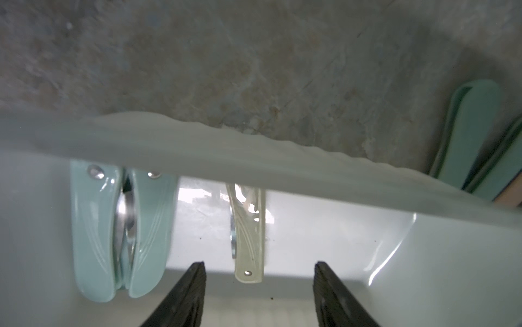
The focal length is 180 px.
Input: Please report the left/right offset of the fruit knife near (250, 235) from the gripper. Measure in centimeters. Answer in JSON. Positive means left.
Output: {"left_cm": 0.5}
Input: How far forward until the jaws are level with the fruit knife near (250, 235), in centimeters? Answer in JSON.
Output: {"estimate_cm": 3.2}
